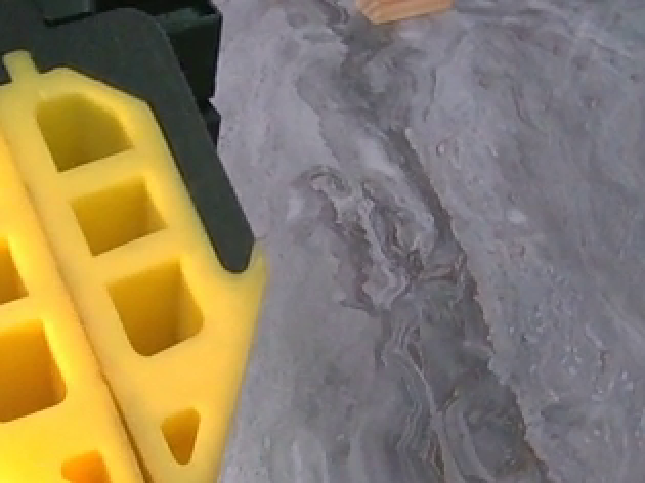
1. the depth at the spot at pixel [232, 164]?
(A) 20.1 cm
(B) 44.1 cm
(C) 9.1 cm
B
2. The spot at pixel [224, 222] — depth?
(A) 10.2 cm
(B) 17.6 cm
A
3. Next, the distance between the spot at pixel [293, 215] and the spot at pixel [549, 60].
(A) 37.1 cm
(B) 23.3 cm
B
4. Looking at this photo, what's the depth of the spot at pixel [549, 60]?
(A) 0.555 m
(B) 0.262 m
A
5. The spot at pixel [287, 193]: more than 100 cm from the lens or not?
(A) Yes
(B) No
B
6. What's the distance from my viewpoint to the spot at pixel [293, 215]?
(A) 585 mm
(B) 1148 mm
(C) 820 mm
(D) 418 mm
D
